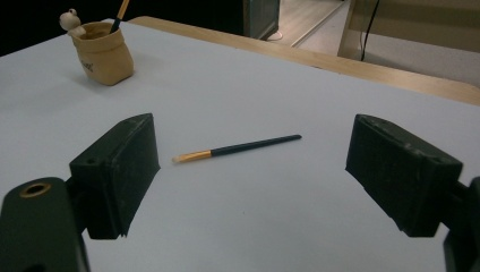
<question>Which direction, right or left in the image, do you nudge the cup near [105, 59] to move it nearer the pencil near [198, 155]?
A. left
B. right</question>
<answer>B</answer>
<question>If the cup near [105, 59] and the pencil near [198, 155] were packed in a box in reverse order from how the photo shows them, which side would the cup near [105, 59] be on, right or left?
A. right
B. left</question>
<answer>A</answer>
<question>In pixel coordinates where y counts downward from the top row, which of the pencil near [198, 155] or the cup near [105, 59] has the smaller y value?
A. the cup
B. the pencil</question>
<answer>A</answer>
